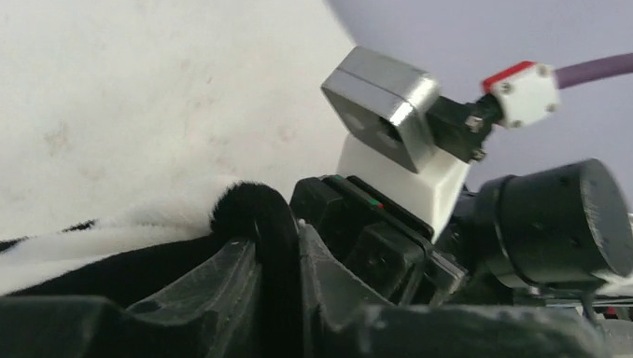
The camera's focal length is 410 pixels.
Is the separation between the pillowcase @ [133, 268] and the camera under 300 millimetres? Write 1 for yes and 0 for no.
1

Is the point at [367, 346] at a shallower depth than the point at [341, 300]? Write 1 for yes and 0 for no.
1

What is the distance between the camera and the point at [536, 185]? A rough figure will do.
203 millimetres

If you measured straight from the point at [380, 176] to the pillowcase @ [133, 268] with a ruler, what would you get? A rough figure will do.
107 millimetres

